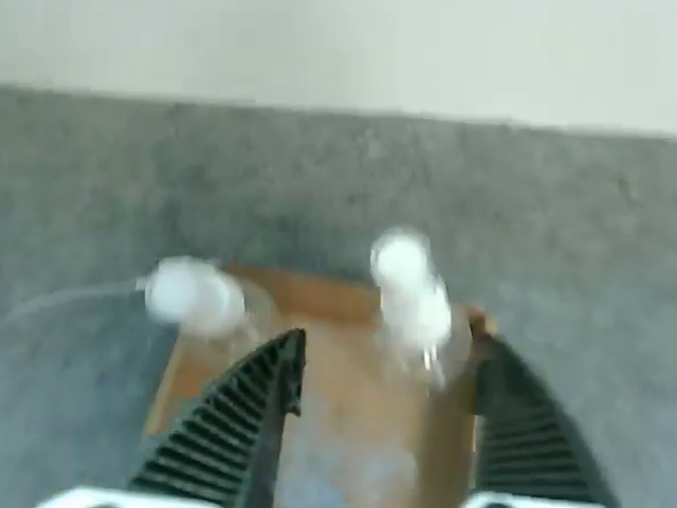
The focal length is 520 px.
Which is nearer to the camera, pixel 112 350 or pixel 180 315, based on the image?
pixel 180 315

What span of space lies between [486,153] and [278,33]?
0.150 meters

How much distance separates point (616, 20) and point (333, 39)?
155 millimetres

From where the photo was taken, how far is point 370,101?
0.351 m

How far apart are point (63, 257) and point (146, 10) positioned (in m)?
0.164

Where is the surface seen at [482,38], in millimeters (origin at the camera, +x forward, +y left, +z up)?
(288, -81, 121)

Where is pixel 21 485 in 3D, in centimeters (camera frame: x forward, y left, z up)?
(28.8, 17.3, -12.6)

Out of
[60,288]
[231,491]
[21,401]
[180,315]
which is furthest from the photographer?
[60,288]

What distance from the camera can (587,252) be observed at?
298 mm

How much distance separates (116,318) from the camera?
32.2 centimetres

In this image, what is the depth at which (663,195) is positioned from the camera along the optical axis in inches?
12.07

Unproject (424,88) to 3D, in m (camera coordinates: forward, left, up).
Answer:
(0.331, -0.055, 0.106)

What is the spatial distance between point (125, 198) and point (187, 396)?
155 millimetres

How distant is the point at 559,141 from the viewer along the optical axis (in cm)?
33.1

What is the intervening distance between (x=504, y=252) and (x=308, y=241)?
120mm

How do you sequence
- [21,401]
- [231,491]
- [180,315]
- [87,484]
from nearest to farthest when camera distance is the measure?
[231,491] < [180,315] < [87,484] < [21,401]

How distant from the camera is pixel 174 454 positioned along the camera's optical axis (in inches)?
3.45

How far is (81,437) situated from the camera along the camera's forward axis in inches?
11.60

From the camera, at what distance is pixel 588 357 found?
27.5 cm

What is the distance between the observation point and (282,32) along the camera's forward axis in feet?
1.027

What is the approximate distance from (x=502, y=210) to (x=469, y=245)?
32 millimetres

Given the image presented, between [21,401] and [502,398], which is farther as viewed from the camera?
[21,401]
